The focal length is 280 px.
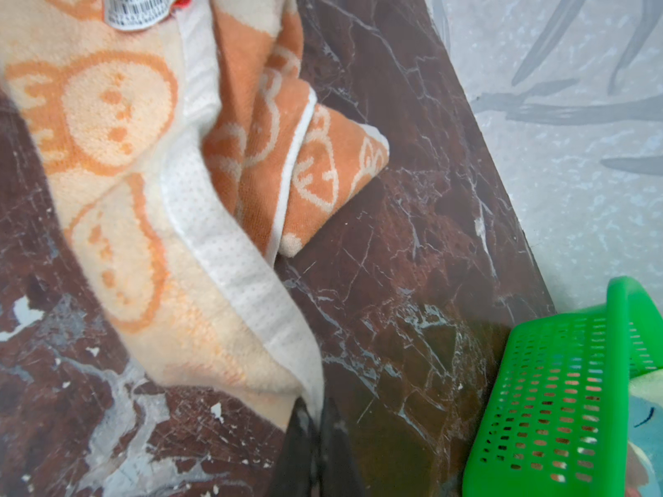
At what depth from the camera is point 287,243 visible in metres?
0.168

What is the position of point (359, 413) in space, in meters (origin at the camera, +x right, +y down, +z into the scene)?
(0.018, 0.102, 0.185)

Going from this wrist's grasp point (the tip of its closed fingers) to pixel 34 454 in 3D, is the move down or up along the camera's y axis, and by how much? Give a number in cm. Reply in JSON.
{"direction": "down", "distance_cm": 2.2}

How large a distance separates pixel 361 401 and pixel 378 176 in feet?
0.550

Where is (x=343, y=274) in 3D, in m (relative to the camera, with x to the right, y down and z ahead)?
(0.008, 0.018, 0.202)

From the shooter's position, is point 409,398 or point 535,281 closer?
point 409,398

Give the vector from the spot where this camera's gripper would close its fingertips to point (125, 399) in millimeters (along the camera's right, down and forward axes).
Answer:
(-83, 11, 23)

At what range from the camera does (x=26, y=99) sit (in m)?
0.096

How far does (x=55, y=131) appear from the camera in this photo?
3.88 inches

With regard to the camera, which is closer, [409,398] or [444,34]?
[409,398]

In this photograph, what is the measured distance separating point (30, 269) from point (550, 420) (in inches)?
12.08

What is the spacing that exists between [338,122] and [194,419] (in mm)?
179

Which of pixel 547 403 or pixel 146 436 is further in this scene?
pixel 547 403

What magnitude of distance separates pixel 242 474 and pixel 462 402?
191 millimetres

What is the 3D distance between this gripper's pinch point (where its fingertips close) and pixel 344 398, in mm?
97

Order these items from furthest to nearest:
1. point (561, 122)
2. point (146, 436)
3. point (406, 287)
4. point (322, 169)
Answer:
1. point (561, 122)
2. point (406, 287)
3. point (322, 169)
4. point (146, 436)

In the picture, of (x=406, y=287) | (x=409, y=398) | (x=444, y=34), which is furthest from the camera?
(x=444, y=34)

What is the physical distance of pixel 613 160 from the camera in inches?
13.70

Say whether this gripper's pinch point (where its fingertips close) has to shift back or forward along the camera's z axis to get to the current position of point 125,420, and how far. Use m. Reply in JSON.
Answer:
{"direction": "forward", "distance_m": 0.021}

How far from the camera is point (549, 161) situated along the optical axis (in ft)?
1.265

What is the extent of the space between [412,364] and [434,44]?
36.6cm

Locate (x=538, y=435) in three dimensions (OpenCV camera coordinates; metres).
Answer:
(0.139, 0.118, 0.199)

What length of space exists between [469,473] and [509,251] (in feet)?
0.791

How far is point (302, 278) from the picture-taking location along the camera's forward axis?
0.182m

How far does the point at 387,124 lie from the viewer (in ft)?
0.897

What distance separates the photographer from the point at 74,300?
113 millimetres

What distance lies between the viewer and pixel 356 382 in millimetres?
189
